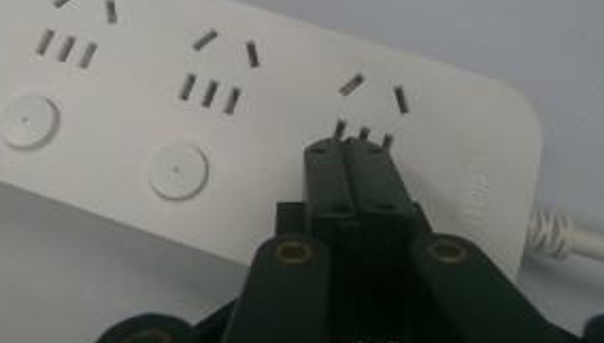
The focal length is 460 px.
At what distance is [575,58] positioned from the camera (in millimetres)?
163

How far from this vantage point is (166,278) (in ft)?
0.464

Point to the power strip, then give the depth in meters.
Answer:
(107, 92), 0.120 meters

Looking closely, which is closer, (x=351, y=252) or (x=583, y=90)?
(x=351, y=252)

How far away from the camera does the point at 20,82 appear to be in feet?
0.393

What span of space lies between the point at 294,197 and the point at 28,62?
0.262 feet

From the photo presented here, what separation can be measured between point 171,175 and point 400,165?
0.190 ft

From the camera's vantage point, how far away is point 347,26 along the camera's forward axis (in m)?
0.162

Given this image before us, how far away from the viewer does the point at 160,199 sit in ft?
0.378

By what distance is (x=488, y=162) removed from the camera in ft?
0.393

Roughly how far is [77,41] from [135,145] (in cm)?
3.4

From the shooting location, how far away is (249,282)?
0.213 feet

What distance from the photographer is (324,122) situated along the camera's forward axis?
4.73 inches

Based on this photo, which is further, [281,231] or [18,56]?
[18,56]

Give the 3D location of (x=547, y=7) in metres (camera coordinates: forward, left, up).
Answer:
(0.167, -0.090, 0.060)

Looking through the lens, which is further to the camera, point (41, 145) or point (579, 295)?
point (579, 295)

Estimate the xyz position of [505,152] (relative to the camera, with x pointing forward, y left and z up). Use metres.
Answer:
(0.121, -0.053, 0.005)

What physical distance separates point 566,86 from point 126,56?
0.476 ft
